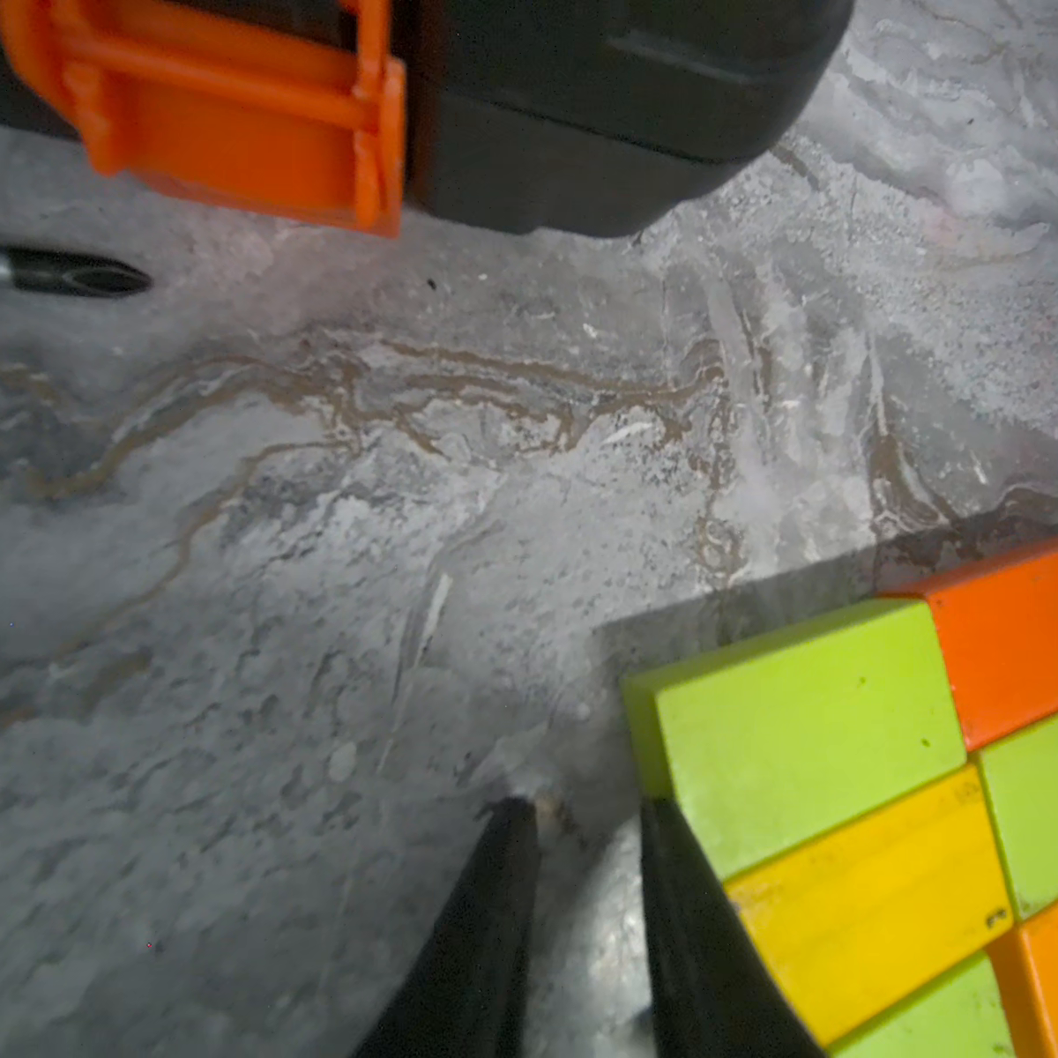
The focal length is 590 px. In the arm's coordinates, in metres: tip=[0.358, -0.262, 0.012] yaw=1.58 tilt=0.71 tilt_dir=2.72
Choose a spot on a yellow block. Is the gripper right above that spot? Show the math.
Yellow block: at (882, 901)
Spot straight below the gripper: (584, 828)
Error right in the picture ≈ 0.046 m
Error up in the picture ≈ -0.010 m
Picture right, in the arm's axes = (cos(yaw), sin(yaw)) = (cos(1.58), sin(1.58)) = (-0.009, 1.000)
Picture up, in the arm's axes = (-sin(yaw), cos(yaw)) = (-1.000, -0.009)
Move = error right · picture right + error up · picture up = 0.046 · (-0.009, 1.000) + (-0.010) · (-1.000, -0.009) = (0.010, 0.046) m
Target = tip + move = (0.358, -0.262) + (0.010, 0.046) = (0.368, -0.216) m
Distance to move = √(0.010² + 0.046²) = 0.047 m
Lined up (within 0.02 m)? 0.047 ≥ 0.02, so no
